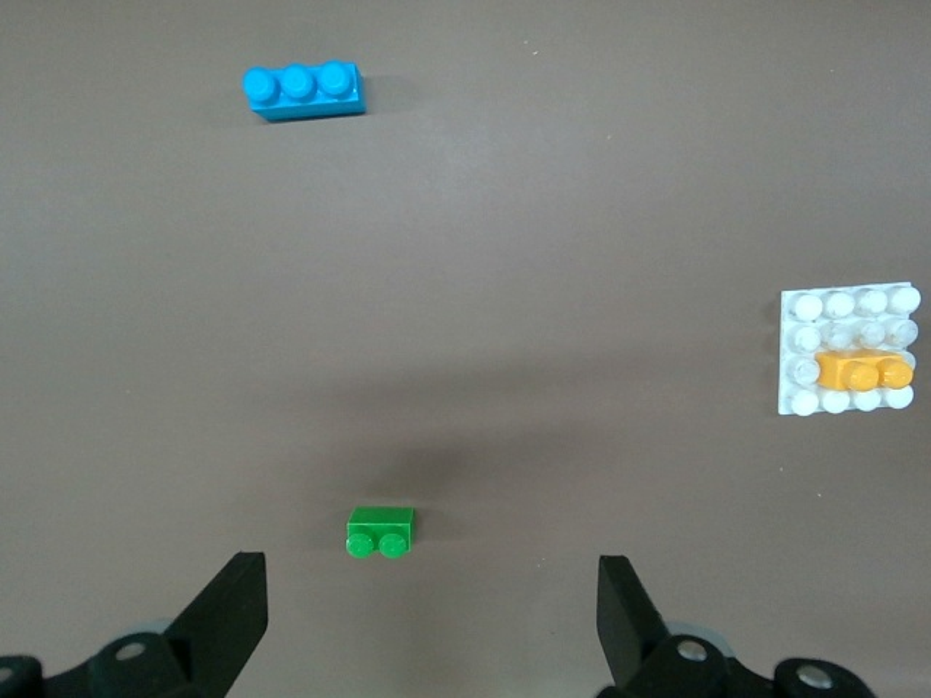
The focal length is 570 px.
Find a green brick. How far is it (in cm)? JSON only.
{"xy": [380, 532], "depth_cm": 55.2}
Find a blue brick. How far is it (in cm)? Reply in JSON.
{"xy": [304, 92], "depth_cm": 46.4}
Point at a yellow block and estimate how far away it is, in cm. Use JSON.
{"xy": [861, 374], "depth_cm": 51.7}
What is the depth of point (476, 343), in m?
0.56
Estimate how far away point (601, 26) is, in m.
0.50
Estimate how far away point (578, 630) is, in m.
0.63
